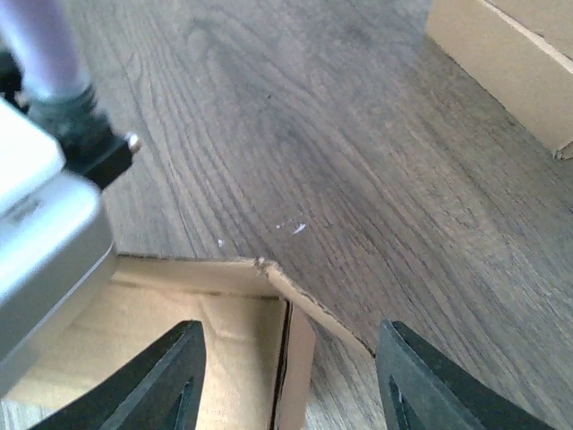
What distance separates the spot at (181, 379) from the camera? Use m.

0.083 m, roughly.

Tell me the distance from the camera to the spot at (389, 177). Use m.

Approximately 0.287 m.

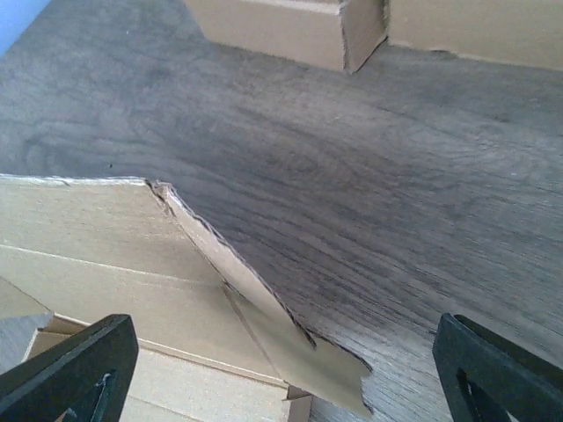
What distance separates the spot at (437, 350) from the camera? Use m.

0.093 m, roughly.

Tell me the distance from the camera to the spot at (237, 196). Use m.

Approximately 0.286 m.

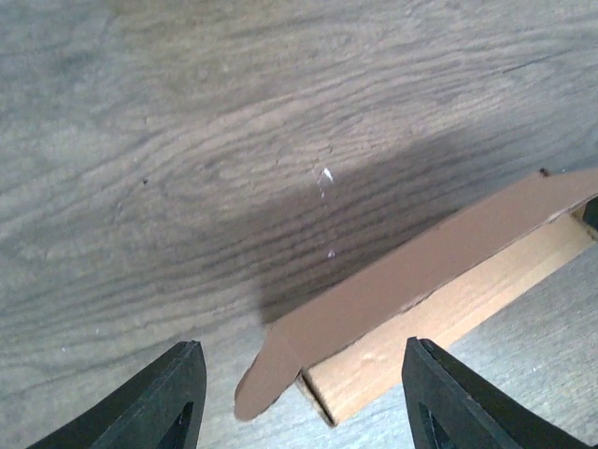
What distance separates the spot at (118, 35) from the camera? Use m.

0.306 m, roughly.

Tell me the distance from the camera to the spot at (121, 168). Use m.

Approximately 0.283 m.

